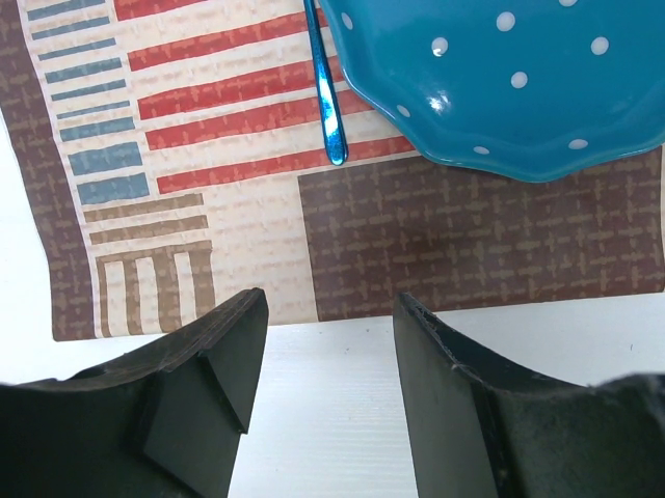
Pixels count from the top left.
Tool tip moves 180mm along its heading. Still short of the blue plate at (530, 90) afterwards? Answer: nope
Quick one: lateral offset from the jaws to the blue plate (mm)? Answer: About 95mm to the right, I think.
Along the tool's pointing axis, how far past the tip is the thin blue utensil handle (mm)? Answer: 108mm in the pointing direction.
